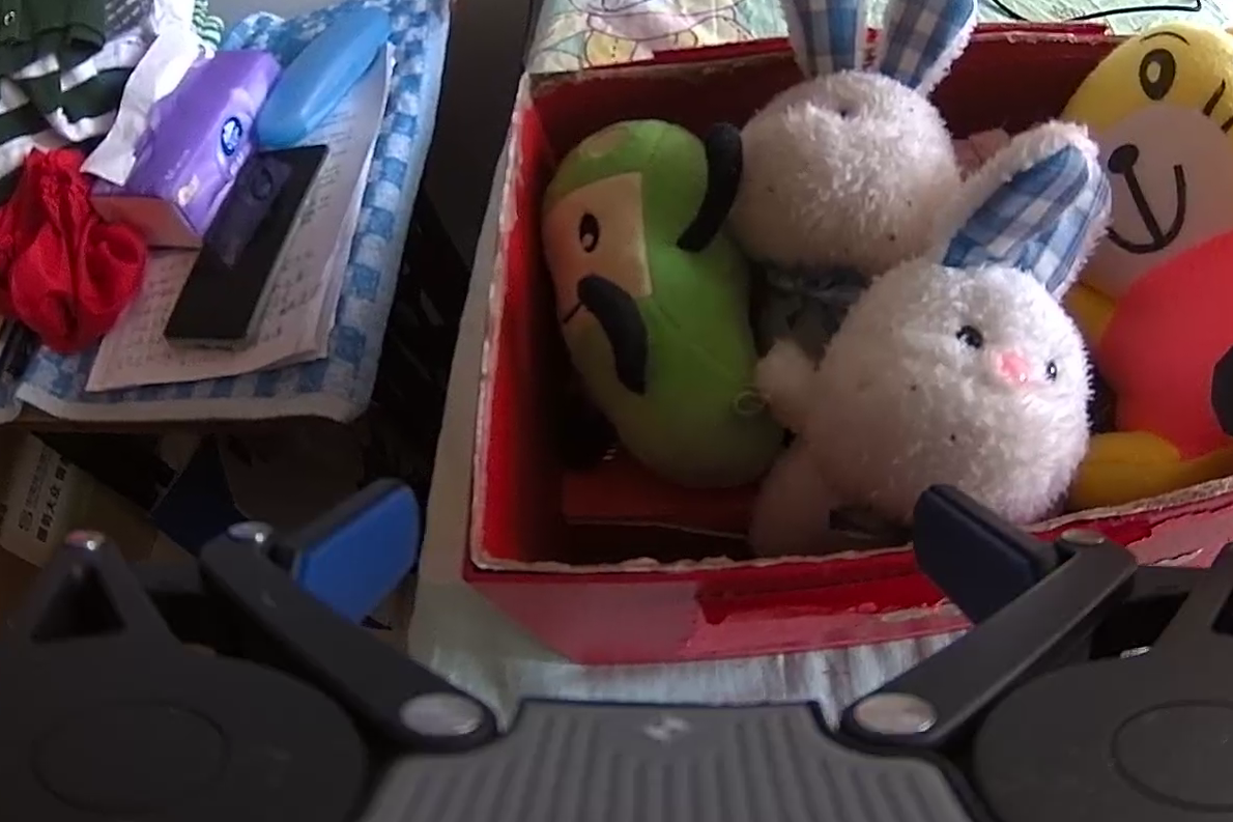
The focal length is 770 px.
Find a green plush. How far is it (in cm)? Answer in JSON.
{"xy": [659, 318], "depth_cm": 23.2}
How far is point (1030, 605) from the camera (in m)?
0.08
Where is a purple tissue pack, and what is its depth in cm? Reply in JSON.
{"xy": [203, 132], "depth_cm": 44.7}
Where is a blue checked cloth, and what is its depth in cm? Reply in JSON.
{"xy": [400, 194], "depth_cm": 46.9}
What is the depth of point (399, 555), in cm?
12.1
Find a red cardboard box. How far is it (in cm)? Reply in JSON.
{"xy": [649, 608], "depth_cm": 19.2}
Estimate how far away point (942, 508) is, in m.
0.12
